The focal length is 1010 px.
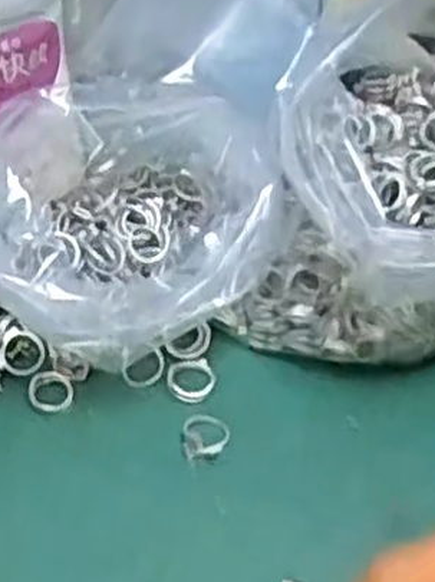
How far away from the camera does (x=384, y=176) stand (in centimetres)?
44.3

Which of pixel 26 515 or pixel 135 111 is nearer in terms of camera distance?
pixel 26 515

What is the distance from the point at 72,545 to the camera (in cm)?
41.0

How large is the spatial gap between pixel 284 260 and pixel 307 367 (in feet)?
0.16

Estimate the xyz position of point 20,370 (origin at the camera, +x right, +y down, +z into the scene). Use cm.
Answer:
(-9.2, 3.7, 46.7)

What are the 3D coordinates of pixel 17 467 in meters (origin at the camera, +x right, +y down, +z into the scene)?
(-0.087, 0.077, 0.435)

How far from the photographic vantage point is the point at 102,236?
48.6 centimetres

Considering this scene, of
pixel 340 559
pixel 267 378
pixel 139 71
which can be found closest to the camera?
pixel 340 559

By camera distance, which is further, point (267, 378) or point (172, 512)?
point (267, 378)

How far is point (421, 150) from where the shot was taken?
1.514 feet

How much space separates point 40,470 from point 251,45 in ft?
0.96

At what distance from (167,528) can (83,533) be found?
0.112 ft

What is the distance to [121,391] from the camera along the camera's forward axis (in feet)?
1.51

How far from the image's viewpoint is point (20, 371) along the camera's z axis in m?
0.47

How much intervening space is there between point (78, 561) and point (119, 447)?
0.183 feet

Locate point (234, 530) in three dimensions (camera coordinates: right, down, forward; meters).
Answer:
(0.007, 0.097, 0.412)

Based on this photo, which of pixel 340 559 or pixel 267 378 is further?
pixel 267 378

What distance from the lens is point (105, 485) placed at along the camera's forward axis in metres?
0.43

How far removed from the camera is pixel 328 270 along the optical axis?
1.467 ft

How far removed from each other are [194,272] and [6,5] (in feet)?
0.50

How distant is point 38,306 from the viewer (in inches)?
16.22

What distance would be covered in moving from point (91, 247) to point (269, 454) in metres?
0.13

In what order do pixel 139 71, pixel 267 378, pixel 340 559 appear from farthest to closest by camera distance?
pixel 139 71, pixel 267 378, pixel 340 559
